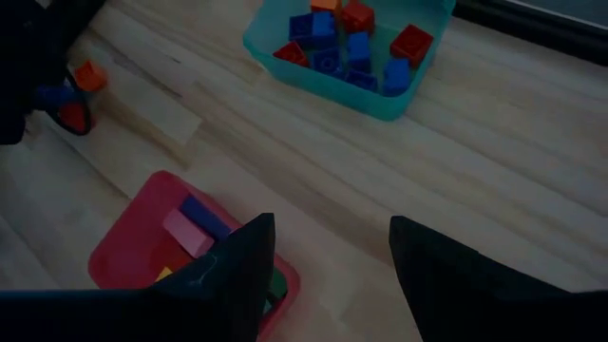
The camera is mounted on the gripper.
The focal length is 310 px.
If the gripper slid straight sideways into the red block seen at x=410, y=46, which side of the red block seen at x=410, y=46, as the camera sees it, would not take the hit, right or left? right
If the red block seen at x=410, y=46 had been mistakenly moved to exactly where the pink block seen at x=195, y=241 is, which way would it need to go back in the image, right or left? right
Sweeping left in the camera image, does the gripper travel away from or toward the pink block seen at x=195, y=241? toward
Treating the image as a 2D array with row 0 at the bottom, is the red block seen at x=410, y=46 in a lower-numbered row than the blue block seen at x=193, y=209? no
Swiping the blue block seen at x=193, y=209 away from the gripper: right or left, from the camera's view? left
